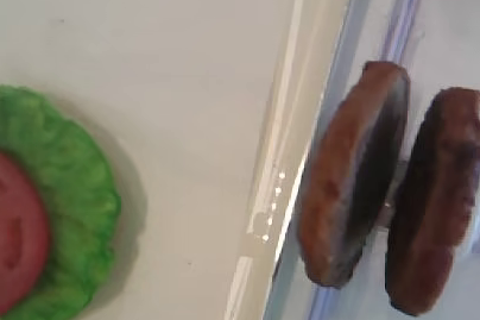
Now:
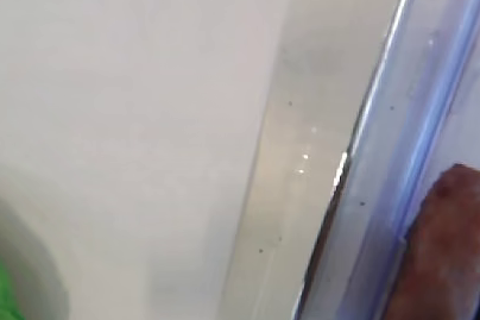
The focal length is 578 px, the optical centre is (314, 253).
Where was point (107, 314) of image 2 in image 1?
[171, 211]
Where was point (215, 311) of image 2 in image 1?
[244, 209]
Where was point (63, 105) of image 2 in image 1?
[149, 69]
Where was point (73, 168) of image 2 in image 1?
[153, 109]
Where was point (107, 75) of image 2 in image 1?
[177, 49]
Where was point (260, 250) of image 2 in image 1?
[275, 164]
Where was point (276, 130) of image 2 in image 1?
[284, 80]
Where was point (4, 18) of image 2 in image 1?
[117, 16]
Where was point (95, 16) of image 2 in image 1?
[171, 13]
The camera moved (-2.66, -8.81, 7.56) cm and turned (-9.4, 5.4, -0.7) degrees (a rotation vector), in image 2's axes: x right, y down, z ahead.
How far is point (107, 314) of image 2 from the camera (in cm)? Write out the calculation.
In image 1: (171, 211)
Lens distortion: small
Corrected for the turn = (171, 211) rotated by (9.4, -5.4, 0.7) degrees = (108, 109)
Shift in y = 109 − 314 = -205 px
Pixels from centre = 109 − 253 = -144 px
Depth = (focal length × move down − pixels from centre × move ahead) / shift = (578 × (-8.81) − (-144) × 7.56) / (-205) = (-5092.18 − (-1088.64)) / (-205) = -4003.54 / (-205) = 19.5 cm
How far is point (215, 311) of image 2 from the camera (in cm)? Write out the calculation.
In image 1: (244, 209)
Lens distortion: small
Corrected for the turn = (244, 209) rotated by (9.4, -5.4, 0.7) degrees = (186, 109)
Shift in y = 109 − 311 = -202 px
Pixels from centre = 109 − 253 = -144 px
Depth = (focal length × move down − pixels from centre × move ahead) / shift = (578 × (-8.81) − (-144) × 7.56) / (-202) = (-5092.18 − (-1088.64)) / (-202) = -4003.54 / (-202) = 19.8 cm
